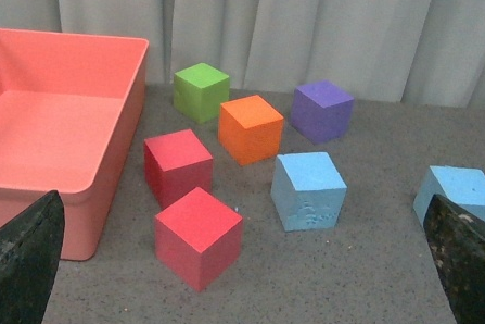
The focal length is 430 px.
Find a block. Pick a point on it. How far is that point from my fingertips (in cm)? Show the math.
Where the fingertips would meet: pixel (245, 206), depth ≈ 10.2 cm
Block: pixel (198, 232), depth ≈ 38.7 cm
Ahead = object depth - fingertip depth = 38.7 - 10.2 = 28.5 cm
Right of the fingertips ≈ -1.3 cm
Down from the fingertips ≈ 7.5 cm
Distance = sqrt(ahead^2 + right^2 + down^2) = sqrt(28.5^2 + (-1.3)^2 + 7.5^2) = 29.5 cm
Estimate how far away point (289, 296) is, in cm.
40.2
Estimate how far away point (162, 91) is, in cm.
72.5
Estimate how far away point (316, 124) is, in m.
0.598
